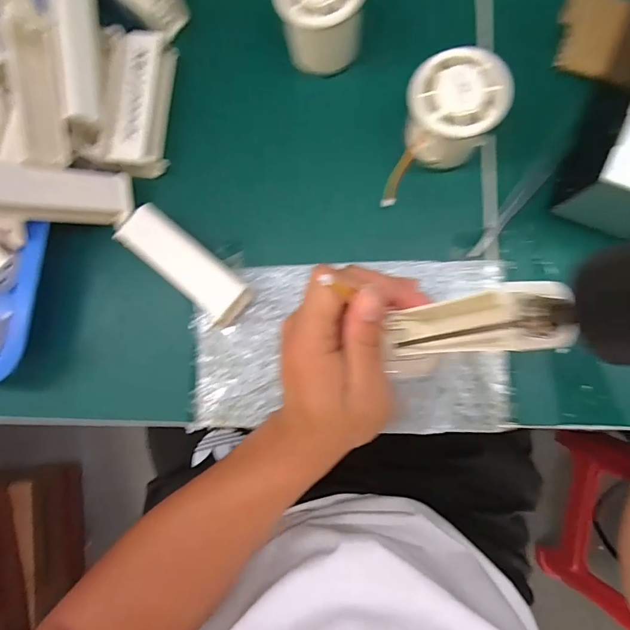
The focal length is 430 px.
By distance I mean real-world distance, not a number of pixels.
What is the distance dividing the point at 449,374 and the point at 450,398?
0.017m

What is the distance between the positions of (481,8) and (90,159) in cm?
31.8

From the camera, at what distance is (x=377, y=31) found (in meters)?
0.344

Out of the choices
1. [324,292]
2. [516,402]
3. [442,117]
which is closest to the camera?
[324,292]

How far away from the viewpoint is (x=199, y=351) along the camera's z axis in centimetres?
32.8

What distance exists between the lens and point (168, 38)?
0.342 metres

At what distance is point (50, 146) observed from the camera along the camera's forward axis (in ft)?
0.968

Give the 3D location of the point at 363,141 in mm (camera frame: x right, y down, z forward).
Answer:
(38, -137, 341)

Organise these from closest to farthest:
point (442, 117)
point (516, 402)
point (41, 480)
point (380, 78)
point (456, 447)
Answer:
point (442, 117) → point (516, 402) → point (380, 78) → point (456, 447) → point (41, 480)

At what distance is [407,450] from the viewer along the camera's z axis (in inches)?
25.07

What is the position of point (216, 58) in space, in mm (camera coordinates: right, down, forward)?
(-80, -209, 351)

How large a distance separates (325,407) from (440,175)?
0.663 feet

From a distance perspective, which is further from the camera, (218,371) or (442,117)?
(218,371)

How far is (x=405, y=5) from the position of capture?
1.133ft

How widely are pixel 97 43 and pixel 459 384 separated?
357 millimetres

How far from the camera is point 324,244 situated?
1.130 feet

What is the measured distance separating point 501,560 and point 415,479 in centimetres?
16.7

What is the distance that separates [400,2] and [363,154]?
0.128m

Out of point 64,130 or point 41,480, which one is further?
point 41,480

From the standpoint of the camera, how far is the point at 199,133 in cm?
34.7

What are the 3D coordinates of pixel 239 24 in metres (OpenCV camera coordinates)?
(-0.061, -0.234, 0.348)

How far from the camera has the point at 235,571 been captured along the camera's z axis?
0.973 ft

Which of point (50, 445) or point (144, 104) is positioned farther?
point (50, 445)
